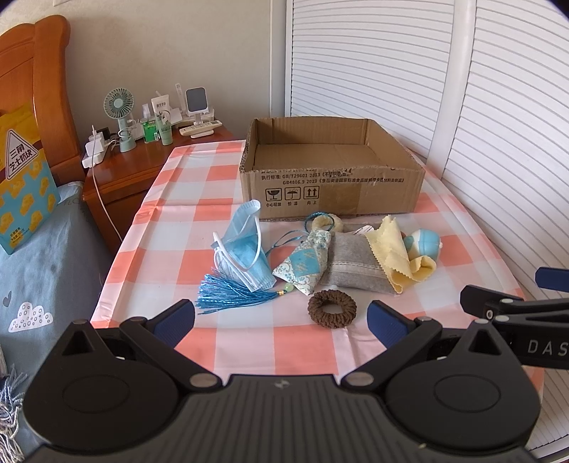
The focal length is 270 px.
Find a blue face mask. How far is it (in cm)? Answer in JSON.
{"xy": [240, 259], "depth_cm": 28.6}
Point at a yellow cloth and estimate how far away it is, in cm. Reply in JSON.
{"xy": [386, 242], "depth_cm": 27.5}
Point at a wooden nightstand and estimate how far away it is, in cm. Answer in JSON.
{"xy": [125, 176], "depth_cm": 59.4}
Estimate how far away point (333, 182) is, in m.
0.326
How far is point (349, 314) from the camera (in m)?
0.240
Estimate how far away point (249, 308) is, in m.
0.264
